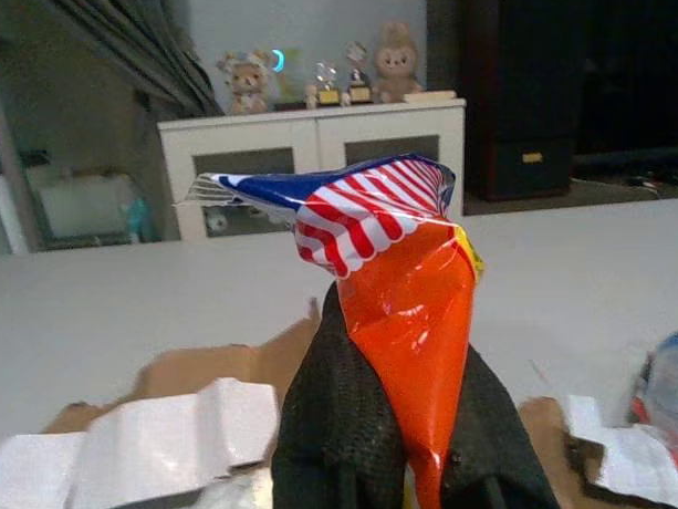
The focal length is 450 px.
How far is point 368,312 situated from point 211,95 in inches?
53.48

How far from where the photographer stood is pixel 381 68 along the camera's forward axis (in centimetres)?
125.7

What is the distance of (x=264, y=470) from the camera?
0.837 ft

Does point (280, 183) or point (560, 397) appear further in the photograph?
point (560, 397)

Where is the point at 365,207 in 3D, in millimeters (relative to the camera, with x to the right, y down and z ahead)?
(4, -7, 71)

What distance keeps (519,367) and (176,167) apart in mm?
921

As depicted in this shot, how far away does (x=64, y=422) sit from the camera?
1.031ft

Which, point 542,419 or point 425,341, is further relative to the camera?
point 542,419

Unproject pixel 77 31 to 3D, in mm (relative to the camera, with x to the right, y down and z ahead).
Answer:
(-680, -580, 1168)

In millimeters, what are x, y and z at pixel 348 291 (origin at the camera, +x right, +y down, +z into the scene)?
(2, 6, 73)

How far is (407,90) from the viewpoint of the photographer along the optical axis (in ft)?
4.172

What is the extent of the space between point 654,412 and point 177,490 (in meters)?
0.284

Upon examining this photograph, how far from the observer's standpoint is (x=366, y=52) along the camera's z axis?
1.279m

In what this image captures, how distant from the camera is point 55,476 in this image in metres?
0.260

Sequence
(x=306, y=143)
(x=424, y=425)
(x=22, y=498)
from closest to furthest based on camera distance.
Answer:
(x=424, y=425)
(x=22, y=498)
(x=306, y=143)

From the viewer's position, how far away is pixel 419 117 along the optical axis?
1.050 meters

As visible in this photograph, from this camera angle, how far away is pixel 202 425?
277mm

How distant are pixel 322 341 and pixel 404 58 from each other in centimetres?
130.2

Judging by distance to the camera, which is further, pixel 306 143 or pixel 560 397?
pixel 306 143

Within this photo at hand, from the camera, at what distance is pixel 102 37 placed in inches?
46.78

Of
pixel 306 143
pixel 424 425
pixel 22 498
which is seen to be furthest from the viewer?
pixel 306 143

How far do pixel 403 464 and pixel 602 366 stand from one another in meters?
0.340
